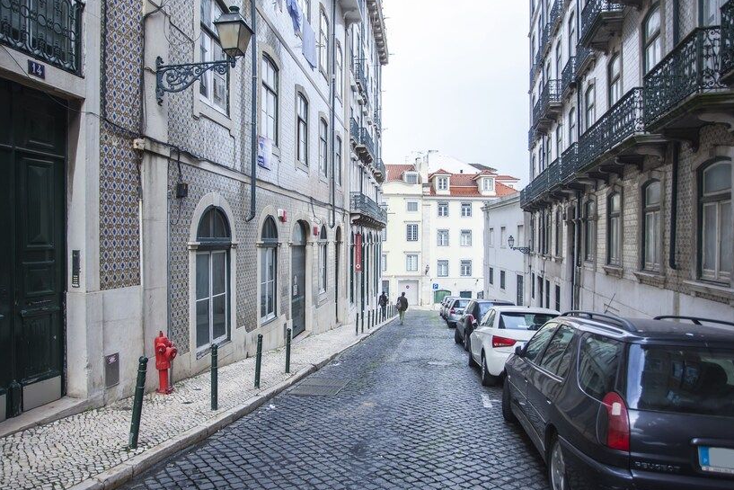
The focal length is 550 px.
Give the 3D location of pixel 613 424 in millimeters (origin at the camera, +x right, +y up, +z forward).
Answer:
(1648, -1204, 3684)

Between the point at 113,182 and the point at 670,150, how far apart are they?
9930 millimetres

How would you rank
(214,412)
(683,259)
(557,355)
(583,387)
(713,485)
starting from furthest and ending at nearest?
(683,259)
(214,412)
(557,355)
(583,387)
(713,485)

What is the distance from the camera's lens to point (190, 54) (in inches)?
351

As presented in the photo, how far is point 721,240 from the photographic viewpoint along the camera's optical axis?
877cm

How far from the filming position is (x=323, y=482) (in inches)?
194

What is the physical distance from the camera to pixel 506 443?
6.21 metres

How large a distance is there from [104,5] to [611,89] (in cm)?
1294

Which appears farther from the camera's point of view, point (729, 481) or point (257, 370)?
point (257, 370)

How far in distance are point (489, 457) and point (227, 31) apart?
21.1 ft

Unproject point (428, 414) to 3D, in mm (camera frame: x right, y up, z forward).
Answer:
(830, -2300, 7459)

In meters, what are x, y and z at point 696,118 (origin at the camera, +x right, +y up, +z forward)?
(5.12, 1.97, 8.58)

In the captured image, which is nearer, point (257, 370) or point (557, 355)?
point (557, 355)

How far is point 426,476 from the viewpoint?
511cm

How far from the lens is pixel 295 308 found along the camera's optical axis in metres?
16.0

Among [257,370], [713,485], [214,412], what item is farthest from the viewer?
[257,370]

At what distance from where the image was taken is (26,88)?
5974 millimetres

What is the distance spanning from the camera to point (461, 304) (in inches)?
1131

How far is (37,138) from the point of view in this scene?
20.1ft

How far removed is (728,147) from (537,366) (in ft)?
17.2

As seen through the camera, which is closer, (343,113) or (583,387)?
(583,387)

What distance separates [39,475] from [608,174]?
1432 centimetres

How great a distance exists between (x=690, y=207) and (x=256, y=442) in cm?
845
